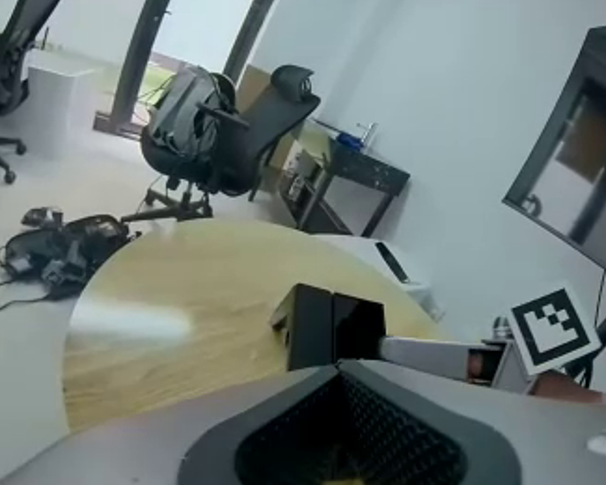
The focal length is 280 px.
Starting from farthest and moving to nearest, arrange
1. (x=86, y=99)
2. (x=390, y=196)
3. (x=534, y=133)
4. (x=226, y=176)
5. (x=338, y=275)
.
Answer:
(x=86, y=99)
(x=390, y=196)
(x=226, y=176)
(x=534, y=133)
(x=338, y=275)

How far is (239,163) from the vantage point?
1.228 meters

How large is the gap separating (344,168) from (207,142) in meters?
0.606

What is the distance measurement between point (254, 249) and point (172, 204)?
1228 mm

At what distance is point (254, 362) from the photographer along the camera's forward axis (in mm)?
294

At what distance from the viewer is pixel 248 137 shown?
1270 millimetres

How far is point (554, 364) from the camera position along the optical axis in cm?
14.7

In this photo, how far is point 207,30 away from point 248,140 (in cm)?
139.7

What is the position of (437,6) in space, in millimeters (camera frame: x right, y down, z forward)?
(803, -1436, 1246)

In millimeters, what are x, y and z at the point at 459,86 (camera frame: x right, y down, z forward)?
(758, -751, 1114)

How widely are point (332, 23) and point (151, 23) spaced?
1.418 meters

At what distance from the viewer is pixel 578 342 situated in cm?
14.3

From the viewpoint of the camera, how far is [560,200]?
0.549 meters

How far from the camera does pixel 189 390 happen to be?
238 mm

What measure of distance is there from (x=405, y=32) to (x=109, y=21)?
7.212 feet

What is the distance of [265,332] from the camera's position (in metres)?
0.335

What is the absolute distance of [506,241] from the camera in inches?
34.96

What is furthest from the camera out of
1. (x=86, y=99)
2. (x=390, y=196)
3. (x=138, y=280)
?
(x=86, y=99)

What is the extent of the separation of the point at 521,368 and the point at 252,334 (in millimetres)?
269

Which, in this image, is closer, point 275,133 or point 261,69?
point 275,133

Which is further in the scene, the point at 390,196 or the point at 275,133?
the point at 390,196

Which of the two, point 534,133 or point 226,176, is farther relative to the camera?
point 226,176

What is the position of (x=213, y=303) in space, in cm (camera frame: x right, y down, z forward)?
(-10.9, 7.5, 33.9)
